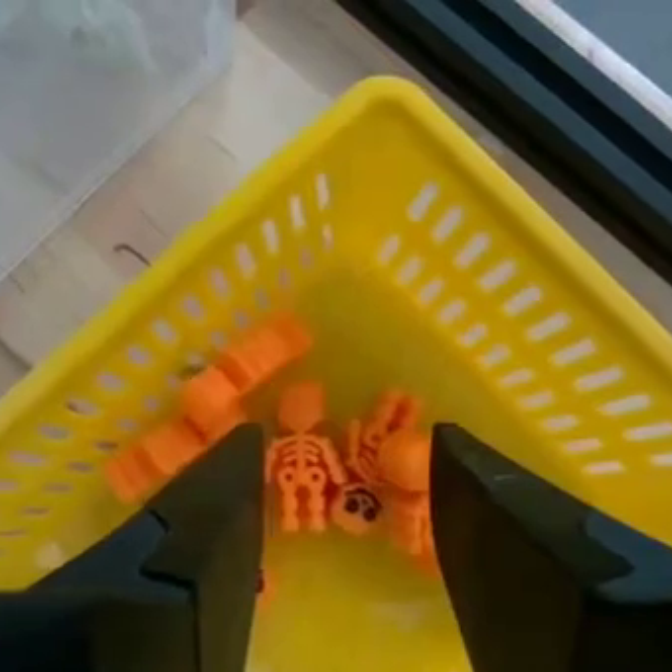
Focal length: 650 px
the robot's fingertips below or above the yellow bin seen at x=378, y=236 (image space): below
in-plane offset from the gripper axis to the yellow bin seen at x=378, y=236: right: 0.01m and up: 0.03m
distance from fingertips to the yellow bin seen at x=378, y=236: 0.06m
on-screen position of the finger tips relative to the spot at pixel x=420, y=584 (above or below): above
